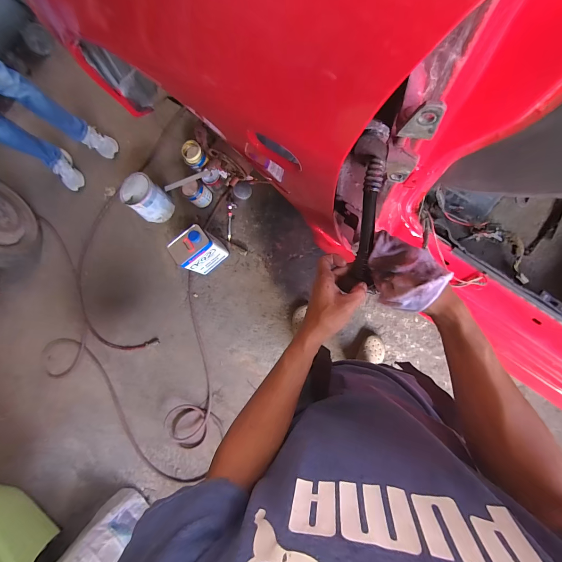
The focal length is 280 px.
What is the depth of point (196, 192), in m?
1.32
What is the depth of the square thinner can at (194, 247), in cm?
125.5
